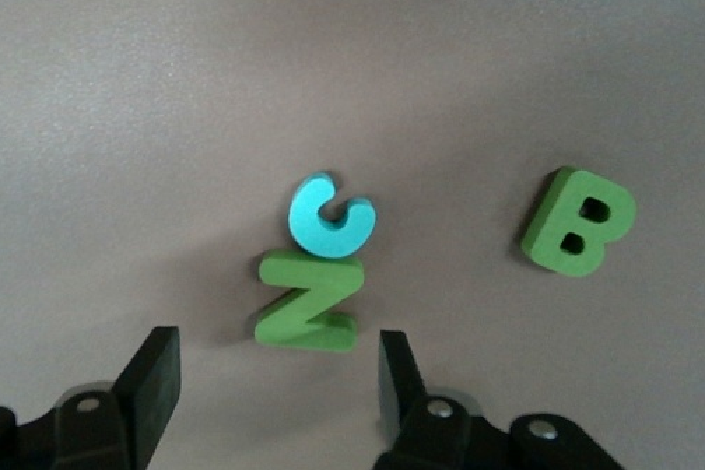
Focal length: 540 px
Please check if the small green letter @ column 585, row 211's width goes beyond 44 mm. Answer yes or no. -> no
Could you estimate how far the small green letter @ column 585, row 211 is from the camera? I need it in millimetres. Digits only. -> 166
